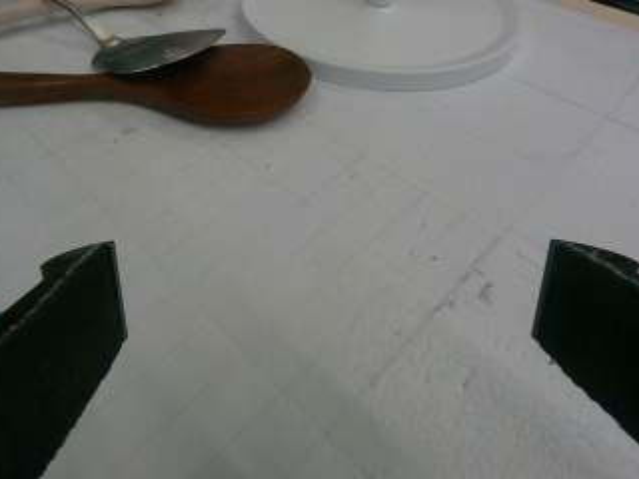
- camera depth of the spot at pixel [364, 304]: 7.0 inches.
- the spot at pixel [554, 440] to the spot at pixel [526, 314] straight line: 1.9 inches.
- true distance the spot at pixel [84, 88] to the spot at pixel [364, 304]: 8.0 inches.
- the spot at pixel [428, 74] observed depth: 10.7 inches.
